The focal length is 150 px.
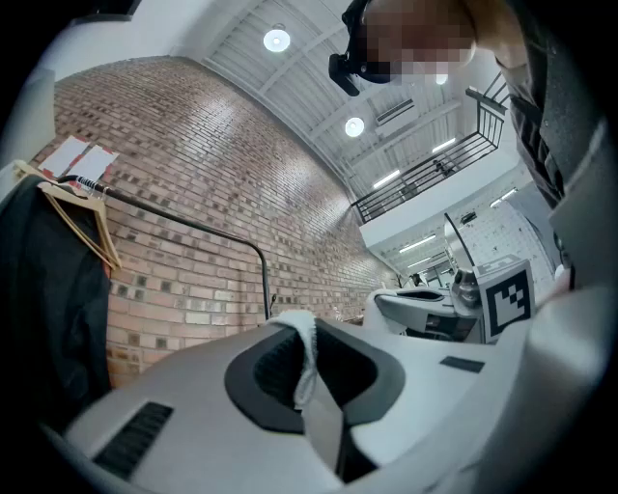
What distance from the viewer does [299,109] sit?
123.17 inches

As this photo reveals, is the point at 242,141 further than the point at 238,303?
Yes

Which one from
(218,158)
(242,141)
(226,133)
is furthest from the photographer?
(242,141)

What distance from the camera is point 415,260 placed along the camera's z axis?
625.9 cm

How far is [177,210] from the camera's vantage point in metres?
0.622

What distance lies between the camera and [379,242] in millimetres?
3392

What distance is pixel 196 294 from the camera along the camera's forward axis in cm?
56.5

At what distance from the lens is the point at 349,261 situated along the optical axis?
7.105 feet

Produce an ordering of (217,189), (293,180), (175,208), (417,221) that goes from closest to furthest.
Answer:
(175,208) → (217,189) → (293,180) → (417,221)

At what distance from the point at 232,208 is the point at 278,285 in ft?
2.055

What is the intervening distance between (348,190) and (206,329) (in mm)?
5094

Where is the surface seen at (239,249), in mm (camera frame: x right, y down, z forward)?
(-432, 30, 862)

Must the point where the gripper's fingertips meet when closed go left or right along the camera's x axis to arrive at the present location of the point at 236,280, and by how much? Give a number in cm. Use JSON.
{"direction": "left", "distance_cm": 41.9}

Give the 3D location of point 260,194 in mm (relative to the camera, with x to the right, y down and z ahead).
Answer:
(-436, -452, 1230)

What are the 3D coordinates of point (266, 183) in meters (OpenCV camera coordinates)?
(-0.431, -0.614, 1.370)

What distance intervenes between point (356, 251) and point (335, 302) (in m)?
1.483

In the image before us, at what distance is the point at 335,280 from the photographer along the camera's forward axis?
1620 millimetres

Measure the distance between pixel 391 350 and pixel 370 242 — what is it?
375.2cm

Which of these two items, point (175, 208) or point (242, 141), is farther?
point (242, 141)

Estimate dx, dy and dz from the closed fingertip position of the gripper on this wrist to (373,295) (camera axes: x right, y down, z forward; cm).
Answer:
(8.1, 1.7, 7.6)

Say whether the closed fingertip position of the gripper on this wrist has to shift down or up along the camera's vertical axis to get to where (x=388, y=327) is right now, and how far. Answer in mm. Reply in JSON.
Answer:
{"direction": "down", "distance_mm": 50}

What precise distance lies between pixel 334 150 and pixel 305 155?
209.3cm

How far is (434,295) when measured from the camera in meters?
0.153

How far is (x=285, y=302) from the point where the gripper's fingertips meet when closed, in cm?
93.4

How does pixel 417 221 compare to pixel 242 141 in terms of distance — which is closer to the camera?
pixel 242 141

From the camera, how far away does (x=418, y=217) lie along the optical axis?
111.66 inches

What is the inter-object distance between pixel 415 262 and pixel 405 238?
428.2 centimetres
